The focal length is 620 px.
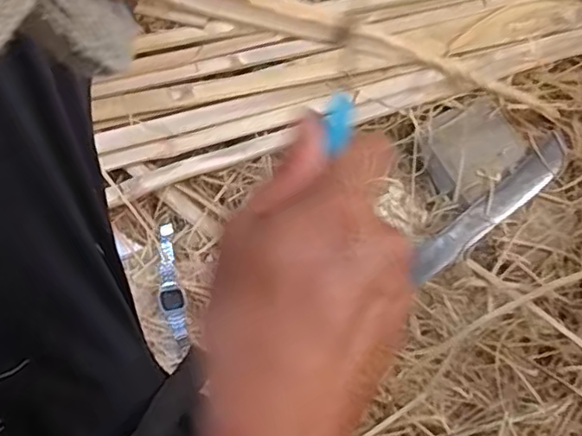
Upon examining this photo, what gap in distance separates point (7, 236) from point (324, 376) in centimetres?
23.3

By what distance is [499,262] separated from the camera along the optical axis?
2.497 ft

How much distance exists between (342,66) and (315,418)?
0.64 metres

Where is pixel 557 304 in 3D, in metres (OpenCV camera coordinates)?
(0.289, 0.091, 0.758)

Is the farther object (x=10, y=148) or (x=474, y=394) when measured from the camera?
(x=474, y=394)

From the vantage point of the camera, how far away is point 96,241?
0.40 m

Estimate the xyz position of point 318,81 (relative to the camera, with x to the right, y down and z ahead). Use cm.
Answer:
(3.3, -17.6, 79.6)

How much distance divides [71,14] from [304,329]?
5.17 inches

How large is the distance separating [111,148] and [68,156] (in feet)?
1.36

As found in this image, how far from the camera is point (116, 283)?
0.41m

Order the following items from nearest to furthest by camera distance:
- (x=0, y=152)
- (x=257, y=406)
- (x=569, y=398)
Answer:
(x=257, y=406) < (x=0, y=152) < (x=569, y=398)

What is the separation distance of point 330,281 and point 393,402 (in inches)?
21.54

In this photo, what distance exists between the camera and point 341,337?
22.4 cm

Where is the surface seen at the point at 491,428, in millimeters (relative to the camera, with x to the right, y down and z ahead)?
(202, 214, 715)

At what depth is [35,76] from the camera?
0.34 meters

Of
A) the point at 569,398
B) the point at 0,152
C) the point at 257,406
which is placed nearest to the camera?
the point at 257,406

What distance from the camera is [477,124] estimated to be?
0.80 metres

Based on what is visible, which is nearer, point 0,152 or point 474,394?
point 0,152

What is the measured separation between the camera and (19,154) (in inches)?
13.83

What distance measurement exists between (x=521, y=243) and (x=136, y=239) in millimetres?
452

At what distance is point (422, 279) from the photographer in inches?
29.61

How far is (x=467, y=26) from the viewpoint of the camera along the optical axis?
0.84 meters
